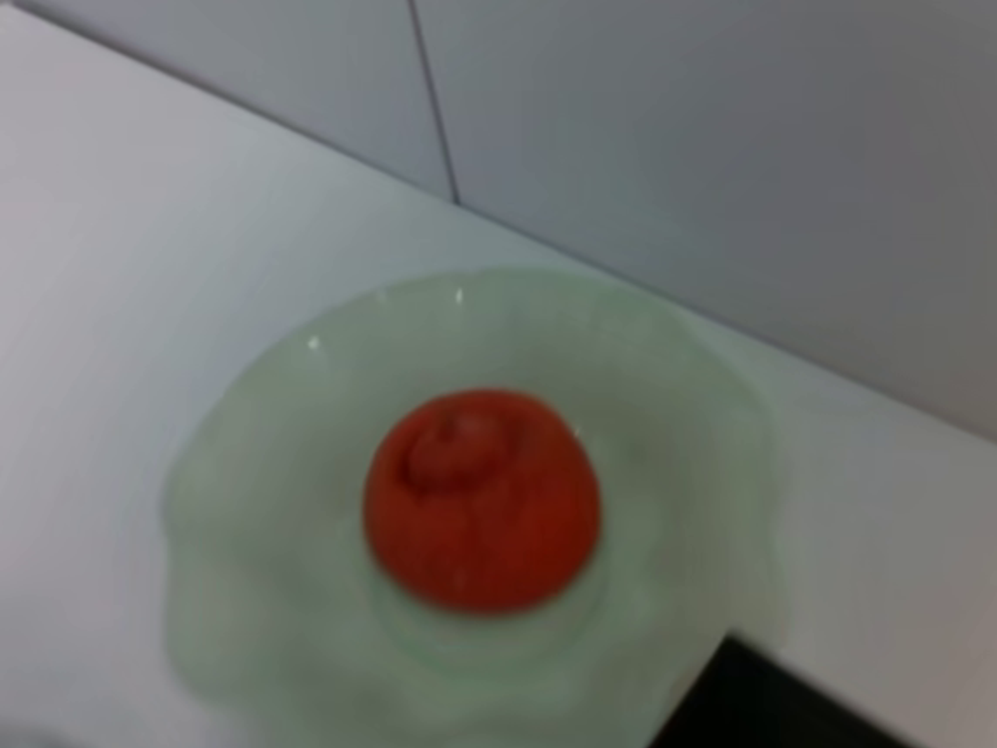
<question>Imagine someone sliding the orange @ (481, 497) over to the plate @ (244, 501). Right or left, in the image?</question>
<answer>Left</answer>
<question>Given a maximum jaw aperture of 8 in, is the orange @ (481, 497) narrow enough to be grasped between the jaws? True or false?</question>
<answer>True</answer>
